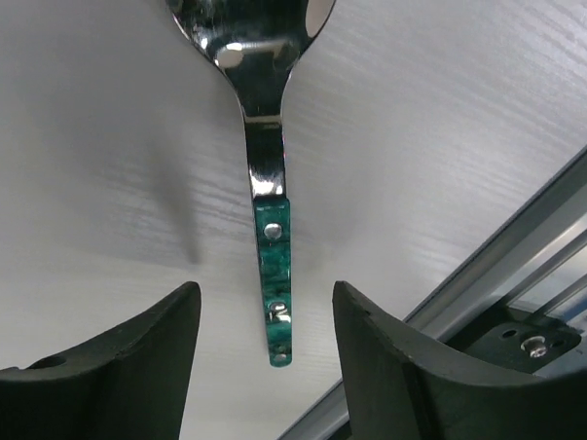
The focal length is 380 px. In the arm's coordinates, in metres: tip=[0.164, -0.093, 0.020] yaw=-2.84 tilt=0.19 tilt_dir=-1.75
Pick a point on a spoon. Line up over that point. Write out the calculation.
Spoon: pixel (275, 282)
Spot straight below the gripper: (265, 286)
Offset right in the image ≈ 0.005 m
Offset up in the image ≈ 0.002 m
Image right, in the arm's axes = (cos(yaw), sin(yaw)) = (cos(-2.84), sin(-2.84)) = (-0.955, -0.297)
Image up, in the arm's axes = (-sin(yaw), cos(yaw)) = (0.297, -0.955)
Move = offset right * image right + offset up * image up = 0.005 * (-0.955, -0.297) + 0.002 * (0.297, -0.955) = (-0.004, -0.003) m
Goal = tip + move = (0.164, -0.093) + (-0.004, -0.003) = (0.160, -0.096) m
Distance to move = sqrt((-0.004)^2 + (-0.003)^2) = 0.005 m
Lined up before moving (within 0.02 m)? 0.005 < 0.02, so yes
